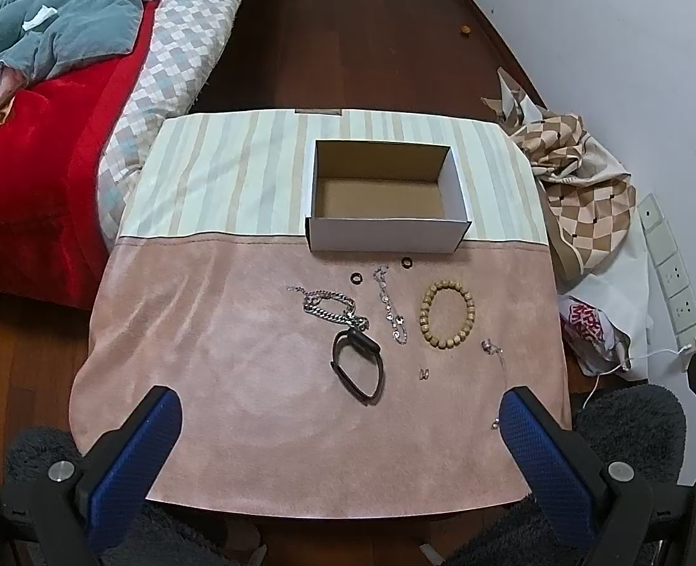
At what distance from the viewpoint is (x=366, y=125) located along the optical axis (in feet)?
1.841

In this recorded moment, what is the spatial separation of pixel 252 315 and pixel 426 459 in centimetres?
24.4

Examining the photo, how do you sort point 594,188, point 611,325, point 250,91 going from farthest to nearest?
1. point 250,91
2. point 594,188
3. point 611,325

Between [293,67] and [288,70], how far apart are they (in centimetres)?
3.3

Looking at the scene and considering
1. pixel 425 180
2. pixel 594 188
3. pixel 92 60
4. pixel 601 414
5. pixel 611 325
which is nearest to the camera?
pixel 601 414

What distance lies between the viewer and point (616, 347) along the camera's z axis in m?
0.709

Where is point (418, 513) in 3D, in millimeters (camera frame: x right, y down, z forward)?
(72, 233, 338)

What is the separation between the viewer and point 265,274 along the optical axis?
44.5cm

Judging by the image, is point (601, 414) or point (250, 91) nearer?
point (601, 414)

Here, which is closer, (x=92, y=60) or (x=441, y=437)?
(x=441, y=437)

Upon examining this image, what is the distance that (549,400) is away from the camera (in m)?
0.393

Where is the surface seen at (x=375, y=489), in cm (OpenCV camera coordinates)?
(2.8, 20.6, 34.8)

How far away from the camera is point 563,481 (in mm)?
73

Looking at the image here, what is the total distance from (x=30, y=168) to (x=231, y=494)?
0.559 metres

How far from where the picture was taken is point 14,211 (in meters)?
0.453

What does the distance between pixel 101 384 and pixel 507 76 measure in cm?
124.3

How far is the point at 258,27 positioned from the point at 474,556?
1937mm

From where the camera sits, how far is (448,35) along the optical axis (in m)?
1.519

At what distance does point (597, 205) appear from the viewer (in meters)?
0.796

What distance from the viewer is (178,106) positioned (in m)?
0.601

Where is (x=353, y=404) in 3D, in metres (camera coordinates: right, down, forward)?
(0.006, 0.126, 0.386)

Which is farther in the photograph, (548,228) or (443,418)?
(548,228)

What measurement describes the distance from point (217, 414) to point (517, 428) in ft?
1.121
